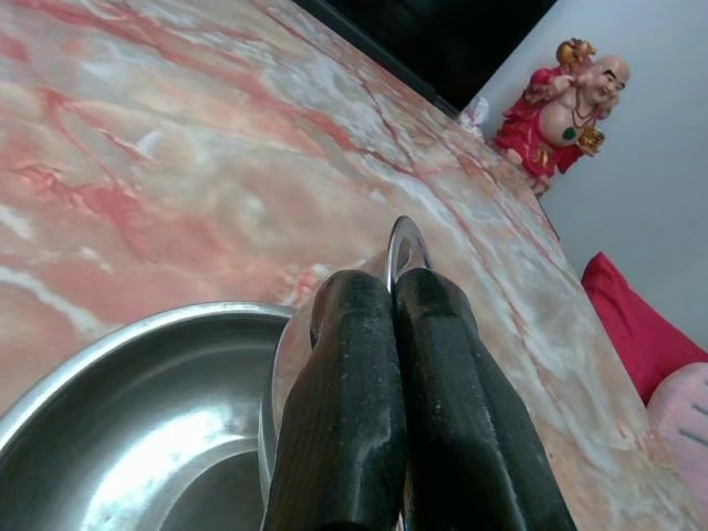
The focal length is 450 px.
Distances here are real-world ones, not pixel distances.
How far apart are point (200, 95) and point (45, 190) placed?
171mm

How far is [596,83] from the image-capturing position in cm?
125.0

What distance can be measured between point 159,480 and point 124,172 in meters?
0.172

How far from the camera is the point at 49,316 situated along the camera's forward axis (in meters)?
0.177

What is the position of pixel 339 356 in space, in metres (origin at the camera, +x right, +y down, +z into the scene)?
(-0.002, 0.013, 0.065)

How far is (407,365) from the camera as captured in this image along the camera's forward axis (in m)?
0.070

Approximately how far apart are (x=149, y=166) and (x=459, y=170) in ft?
1.467

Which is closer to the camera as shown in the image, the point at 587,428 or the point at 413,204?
the point at 587,428

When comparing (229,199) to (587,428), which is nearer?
(229,199)

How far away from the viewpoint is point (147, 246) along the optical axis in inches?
8.99

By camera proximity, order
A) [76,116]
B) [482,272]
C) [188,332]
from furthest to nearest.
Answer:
[482,272] → [76,116] → [188,332]

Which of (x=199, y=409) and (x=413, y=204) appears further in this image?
(x=413, y=204)

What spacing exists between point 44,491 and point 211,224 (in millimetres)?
164

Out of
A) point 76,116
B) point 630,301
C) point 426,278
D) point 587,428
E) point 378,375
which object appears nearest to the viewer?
point 378,375

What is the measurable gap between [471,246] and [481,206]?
128mm

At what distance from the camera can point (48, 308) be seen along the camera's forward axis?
0.589 feet

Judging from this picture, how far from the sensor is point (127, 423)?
0.502 ft

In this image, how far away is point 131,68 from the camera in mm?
324

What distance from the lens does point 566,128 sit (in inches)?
51.36

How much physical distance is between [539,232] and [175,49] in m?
0.522

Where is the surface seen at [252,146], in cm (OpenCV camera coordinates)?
(-8.0, -9.2, 34.8)

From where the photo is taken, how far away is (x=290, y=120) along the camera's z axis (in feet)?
1.366

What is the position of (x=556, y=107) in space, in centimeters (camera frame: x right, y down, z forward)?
(57.9, -45.4, 129.0)
